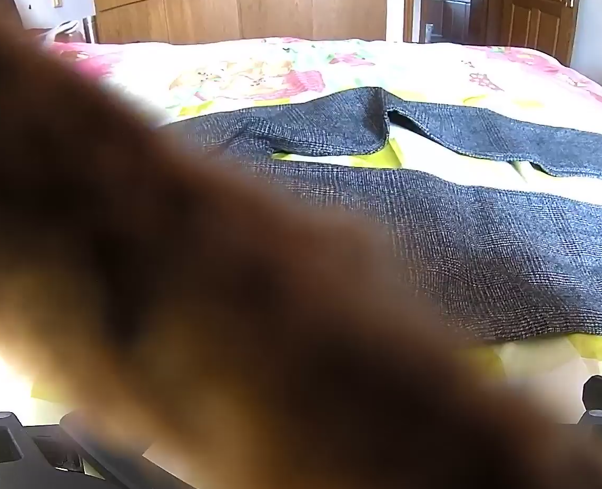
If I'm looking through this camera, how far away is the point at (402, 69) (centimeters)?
Roughly 70.2 centimeters.

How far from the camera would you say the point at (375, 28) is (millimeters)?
Close to 2049 millimeters.

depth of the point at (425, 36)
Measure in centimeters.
403.2 centimeters from the camera.

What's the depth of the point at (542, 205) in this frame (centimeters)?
Looks like 30.8 centimeters.

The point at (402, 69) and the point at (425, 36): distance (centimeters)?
I'd say 416.0 centimeters.

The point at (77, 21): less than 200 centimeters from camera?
Yes.

